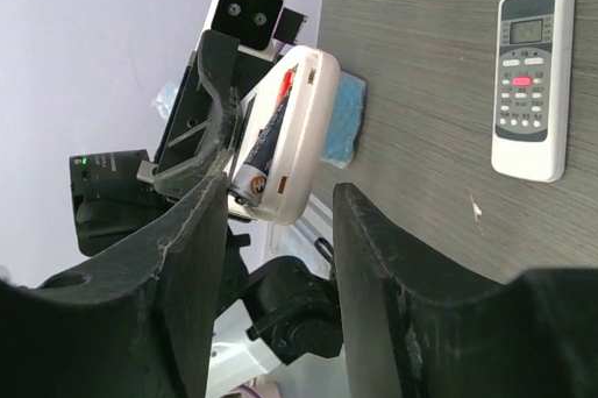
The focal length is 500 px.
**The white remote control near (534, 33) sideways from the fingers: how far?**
Right: 170 millimetres

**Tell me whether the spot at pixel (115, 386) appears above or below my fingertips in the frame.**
Below

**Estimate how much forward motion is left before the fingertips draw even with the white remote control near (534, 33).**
190 millimetres

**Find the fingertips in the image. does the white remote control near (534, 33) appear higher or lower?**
Higher

